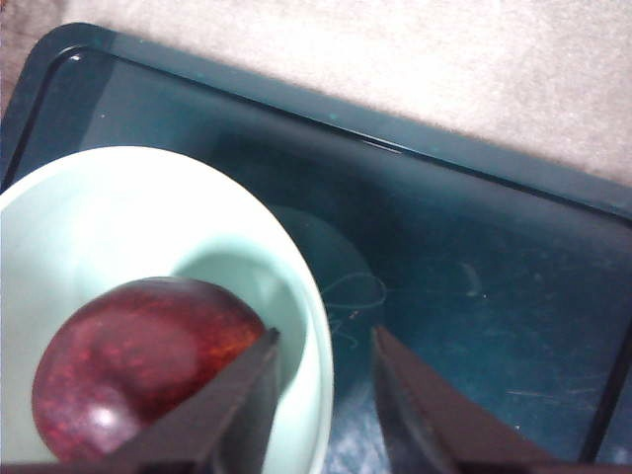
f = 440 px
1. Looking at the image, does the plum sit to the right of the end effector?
No
